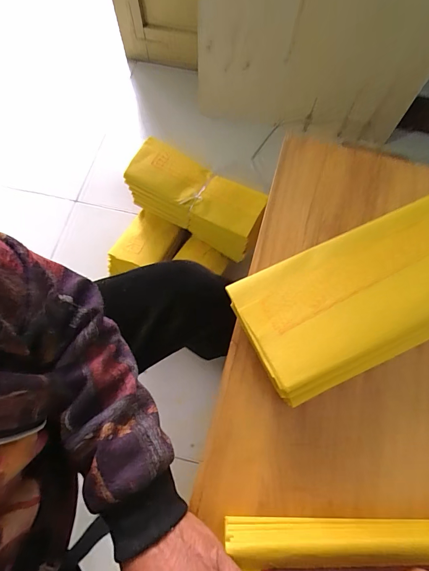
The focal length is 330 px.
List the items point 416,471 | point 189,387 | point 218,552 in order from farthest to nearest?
point 189,387
point 416,471
point 218,552

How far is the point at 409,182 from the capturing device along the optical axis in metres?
0.475

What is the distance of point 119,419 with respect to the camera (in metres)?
0.290

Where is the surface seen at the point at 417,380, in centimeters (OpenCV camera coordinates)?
(22.6, 10.6, 36.6)

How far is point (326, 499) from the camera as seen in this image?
32.9 centimetres

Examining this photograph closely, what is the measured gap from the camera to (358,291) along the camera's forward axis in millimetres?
343

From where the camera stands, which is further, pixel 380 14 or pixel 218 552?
pixel 380 14

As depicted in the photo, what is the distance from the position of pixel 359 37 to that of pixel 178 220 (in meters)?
0.675

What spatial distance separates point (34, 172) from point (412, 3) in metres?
1.628

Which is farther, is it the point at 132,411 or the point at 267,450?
the point at 267,450

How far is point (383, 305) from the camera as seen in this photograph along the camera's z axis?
33.4cm

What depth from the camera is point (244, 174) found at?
0.939 meters

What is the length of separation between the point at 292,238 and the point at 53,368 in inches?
12.23

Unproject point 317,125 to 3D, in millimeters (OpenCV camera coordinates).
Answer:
(307, -477, 984)

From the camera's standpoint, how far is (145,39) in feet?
3.101

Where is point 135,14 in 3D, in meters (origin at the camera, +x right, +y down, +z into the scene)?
(-0.205, -0.707, 0.859)

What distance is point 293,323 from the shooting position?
328mm

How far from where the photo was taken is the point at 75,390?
0.293 metres

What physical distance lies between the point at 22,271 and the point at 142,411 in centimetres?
16.4

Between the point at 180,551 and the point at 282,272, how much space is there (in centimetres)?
26.5

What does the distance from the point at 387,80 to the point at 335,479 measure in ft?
3.732

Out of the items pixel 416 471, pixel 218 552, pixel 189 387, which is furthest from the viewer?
pixel 189 387

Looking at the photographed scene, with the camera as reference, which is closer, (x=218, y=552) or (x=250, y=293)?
(x=218, y=552)
